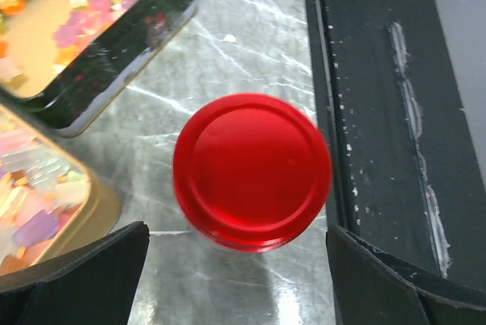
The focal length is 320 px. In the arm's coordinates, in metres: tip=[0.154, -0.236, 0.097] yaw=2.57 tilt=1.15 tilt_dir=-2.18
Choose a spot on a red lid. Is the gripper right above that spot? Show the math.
Red lid: at (253, 163)
Spot straight below the gripper: (236, 231)
Offset right in the picture ≈ 0.004 m
Offset up in the picture ≈ 0.023 m
Picture right, in the arm's axes = (cos(yaw), sin(yaw)) = (cos(2.57), sin(2.57)) = (-0.841, 0.541)
Picture up, in the arm's axes = (-sin(yaw), cos(yaw)) = (-0.541, -0.841)
Move = offset right × picture right + offset up × picture up = 0.004 × (-0.841, 0.541) + 0.023 × (-0.541, -0.841) = (-0.016, -0.017) m
Target = tip + move = (0.154, -0.236) + (-0.016, -0.017) = (0.138, -0.253) m
Length of the move = √((-0.016)² + (-0.017)²) = 0.023 m
Lined up (within 0.02 m)? 0.023 ≥ 0.02, so no
